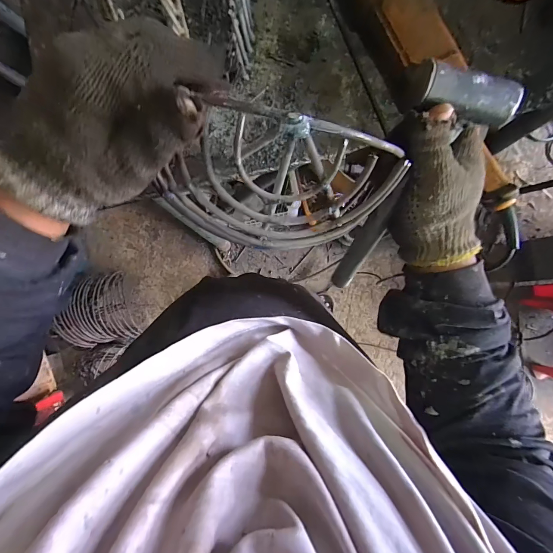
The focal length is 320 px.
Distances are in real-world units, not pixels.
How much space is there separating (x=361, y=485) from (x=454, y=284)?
0.613ft

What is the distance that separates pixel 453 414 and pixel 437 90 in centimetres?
25.5

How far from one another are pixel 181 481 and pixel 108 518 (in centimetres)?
3.3

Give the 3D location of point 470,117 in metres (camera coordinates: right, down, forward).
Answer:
(0.138, -0.113, 0.229)

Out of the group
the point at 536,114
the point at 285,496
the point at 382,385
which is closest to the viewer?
the point at 285,496

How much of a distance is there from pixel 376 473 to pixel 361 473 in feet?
0.042

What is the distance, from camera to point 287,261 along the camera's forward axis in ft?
4.230

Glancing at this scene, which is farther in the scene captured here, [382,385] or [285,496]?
[382,385]

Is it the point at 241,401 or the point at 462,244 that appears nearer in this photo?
the point at 241,401

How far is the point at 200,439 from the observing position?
0.173 metres

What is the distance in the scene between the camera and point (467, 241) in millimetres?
269

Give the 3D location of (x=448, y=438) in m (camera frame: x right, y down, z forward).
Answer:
(0.147, 0.139, 0.277)

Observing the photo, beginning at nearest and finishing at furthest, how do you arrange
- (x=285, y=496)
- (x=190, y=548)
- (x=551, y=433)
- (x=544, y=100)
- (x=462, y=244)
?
(x=190, y=548) → (x=285, y=496) → (x=462, y=244) → (x=544, y=100) → (x=551, y=433)

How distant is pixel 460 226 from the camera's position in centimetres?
25.9

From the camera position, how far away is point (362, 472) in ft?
0.575

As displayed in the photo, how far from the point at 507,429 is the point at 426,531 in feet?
0.533

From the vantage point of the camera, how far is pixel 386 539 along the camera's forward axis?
142 mm

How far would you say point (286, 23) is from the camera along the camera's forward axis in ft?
1.385

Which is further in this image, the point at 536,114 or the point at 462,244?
the point at 536,114

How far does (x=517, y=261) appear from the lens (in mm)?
1275

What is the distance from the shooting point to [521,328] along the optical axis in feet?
4.148

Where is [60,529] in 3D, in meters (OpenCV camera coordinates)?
(-0.075, 0.088, 0.112)

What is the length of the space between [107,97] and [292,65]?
12.59 inches
